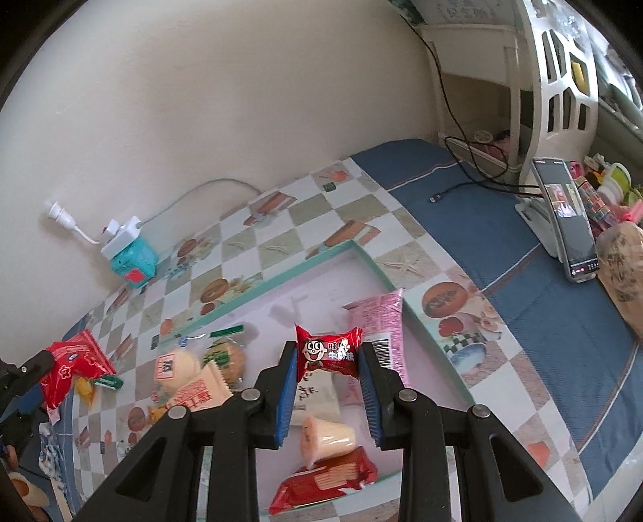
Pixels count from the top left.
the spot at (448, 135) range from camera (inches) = 17.3
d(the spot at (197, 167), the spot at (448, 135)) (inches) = 21.2
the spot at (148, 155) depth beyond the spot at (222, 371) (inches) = 3.7
